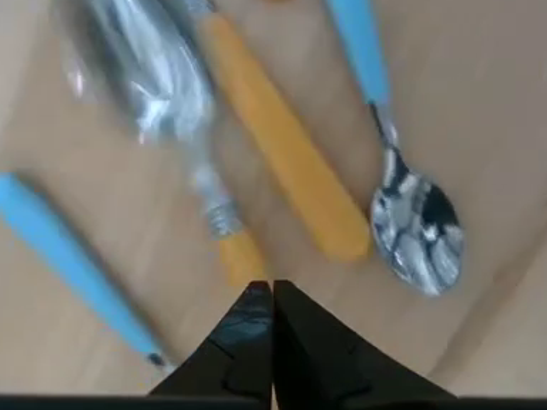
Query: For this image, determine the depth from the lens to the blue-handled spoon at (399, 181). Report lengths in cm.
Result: 16.7
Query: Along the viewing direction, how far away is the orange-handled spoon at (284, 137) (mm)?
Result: 162
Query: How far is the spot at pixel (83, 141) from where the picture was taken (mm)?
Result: 164
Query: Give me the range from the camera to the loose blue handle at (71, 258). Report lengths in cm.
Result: 16.5
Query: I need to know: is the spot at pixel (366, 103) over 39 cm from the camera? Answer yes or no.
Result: No.
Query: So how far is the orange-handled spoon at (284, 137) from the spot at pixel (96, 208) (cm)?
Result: 7.5
